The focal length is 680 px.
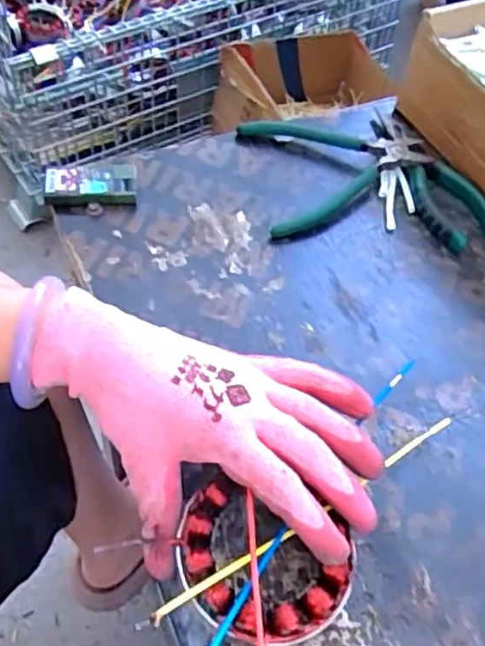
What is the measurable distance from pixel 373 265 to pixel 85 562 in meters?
0.441

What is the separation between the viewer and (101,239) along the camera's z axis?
0.479 m

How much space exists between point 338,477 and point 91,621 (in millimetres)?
656

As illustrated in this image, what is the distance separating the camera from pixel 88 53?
40.97 inches

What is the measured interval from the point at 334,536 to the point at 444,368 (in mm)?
165

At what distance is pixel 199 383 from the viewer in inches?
13.08

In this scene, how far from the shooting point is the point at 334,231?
1.680 ft

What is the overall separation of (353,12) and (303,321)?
3.372 feet

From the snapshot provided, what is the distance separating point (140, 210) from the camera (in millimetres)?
500

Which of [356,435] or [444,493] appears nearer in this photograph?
[356,435]

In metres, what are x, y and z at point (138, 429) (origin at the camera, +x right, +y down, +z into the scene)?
(-0.051, 0.052, 0.332)

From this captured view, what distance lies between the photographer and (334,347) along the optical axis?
448 millimetres

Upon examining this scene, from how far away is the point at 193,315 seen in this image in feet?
1.469

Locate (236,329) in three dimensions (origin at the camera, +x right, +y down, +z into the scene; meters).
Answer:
(-0.004, 0.004, 0.447)

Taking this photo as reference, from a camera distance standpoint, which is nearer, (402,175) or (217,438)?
(217,438)

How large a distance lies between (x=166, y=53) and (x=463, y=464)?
916 millimetres

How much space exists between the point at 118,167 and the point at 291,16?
86.5 cm

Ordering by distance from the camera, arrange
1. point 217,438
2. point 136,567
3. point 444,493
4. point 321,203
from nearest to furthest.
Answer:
point 217,438
point 444,493
point 321,203
point 136,567

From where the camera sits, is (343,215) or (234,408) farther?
(343,215)

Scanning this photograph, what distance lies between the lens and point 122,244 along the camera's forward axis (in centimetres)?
47.7

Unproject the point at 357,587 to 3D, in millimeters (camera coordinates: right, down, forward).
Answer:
(60, 137, 361)

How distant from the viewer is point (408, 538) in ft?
1.249

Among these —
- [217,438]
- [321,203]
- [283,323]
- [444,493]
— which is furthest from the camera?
[321,203]
